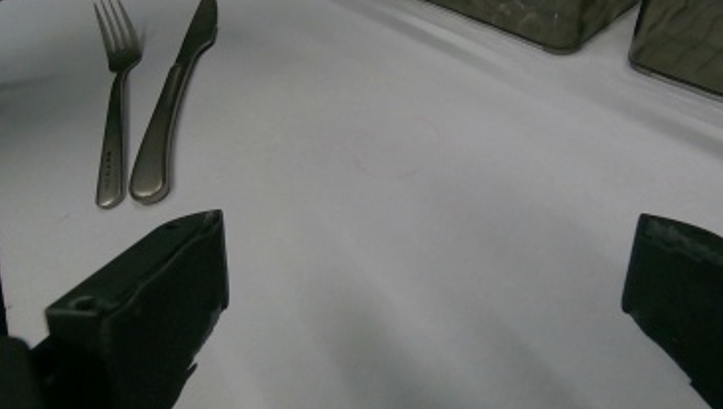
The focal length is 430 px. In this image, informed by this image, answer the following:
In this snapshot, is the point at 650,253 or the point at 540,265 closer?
the point at 650,253

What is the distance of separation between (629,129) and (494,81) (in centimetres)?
6.3

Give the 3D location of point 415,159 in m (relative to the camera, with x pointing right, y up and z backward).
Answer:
(0.023, 0.020, -0.183)

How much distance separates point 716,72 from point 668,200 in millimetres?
64

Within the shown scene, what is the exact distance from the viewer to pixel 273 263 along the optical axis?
16.7cm

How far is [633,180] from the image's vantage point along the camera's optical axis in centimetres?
15.1

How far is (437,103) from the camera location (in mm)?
202

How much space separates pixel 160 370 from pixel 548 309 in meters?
0.11

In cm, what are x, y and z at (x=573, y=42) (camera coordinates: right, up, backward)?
(10.2, 7.8, -19.9)

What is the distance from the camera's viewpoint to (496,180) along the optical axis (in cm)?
16.6

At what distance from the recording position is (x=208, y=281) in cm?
8.1

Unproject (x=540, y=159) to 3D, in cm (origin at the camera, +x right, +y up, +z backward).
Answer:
(7.1, 1.8, -16.7)

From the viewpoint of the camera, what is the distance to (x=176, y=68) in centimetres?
27.2

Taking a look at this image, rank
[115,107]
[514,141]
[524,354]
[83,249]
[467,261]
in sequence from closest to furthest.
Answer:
[524,354]
[467,261]
[514,141]
[83,249]
[115,107]

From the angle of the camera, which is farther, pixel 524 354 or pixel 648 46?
pixel 648 46

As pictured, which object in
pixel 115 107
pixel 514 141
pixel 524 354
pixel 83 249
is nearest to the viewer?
pixel 524 354

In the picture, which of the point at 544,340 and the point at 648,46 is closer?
the point at 544,340

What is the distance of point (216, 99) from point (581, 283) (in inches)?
8.22

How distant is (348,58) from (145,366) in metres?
0.21

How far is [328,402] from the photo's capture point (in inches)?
5.12

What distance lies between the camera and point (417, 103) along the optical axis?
8.07 inches

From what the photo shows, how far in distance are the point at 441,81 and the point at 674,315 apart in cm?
16.3

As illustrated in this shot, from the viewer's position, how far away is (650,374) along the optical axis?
0.371 feet
